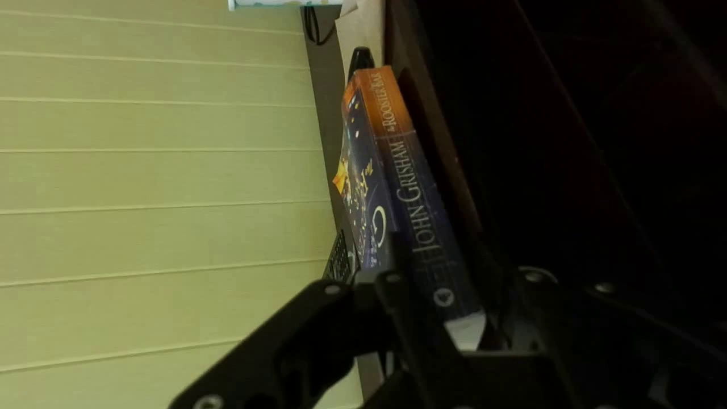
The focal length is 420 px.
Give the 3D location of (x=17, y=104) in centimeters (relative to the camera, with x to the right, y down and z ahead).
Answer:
(-41.9, -12.4, 50.2)

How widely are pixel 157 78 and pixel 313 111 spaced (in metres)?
0.217

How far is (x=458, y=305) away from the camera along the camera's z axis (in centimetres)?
14.9

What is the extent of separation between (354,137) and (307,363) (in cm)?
14.5

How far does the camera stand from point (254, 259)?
47.5 cm

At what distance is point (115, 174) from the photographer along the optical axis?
0.487m

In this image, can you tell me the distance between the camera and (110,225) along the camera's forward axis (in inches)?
17.91

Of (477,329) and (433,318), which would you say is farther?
(477,329)

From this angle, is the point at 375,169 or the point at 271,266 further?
the point at 271,266

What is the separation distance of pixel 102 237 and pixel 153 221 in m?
0.051

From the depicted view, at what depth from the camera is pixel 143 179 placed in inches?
19.38

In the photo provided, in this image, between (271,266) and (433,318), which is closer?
(433,318)

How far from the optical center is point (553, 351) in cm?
8.8

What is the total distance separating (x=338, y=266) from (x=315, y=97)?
325 mm

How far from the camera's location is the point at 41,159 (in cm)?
47.4

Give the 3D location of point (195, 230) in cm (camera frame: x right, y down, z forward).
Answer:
(-19.4, 2.7, 47.6)

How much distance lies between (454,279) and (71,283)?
420 mm

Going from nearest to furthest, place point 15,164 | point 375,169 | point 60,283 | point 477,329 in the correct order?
point 477,329
point 375,169
point 60,283
point 15,164

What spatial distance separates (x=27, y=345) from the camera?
1.248ft

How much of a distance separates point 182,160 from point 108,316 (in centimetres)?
20.0

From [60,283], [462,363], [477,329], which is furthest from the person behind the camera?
[60,283]

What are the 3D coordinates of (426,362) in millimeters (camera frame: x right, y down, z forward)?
(12, 31, 83)

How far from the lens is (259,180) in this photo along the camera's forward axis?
1.740 feet
